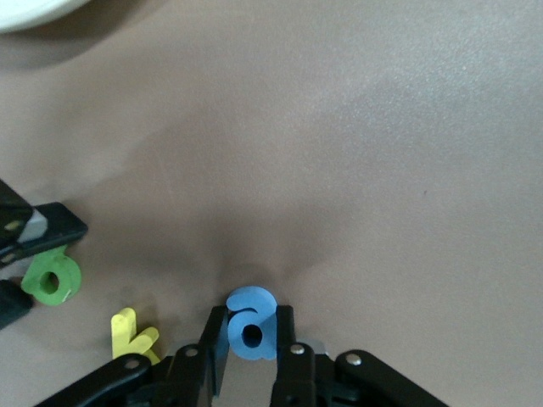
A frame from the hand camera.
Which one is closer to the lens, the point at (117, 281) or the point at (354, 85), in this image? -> the point at (354, 85)
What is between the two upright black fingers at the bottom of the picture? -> A blue piece shaped like a 6
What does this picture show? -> It shows a pale, mostly empty surface with a few small coloured character-shaped pieces and black mechanical parts along the left and bottom edges, plus a bit of a white rounded object in the top left corner.
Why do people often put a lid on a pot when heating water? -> To trap heat so it boils faster
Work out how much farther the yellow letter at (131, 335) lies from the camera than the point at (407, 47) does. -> 2.2 cm
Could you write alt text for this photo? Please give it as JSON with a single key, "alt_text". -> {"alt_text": "Colourful letter- or number-shaped pieces near black gripper parts on a plain pale surface"}
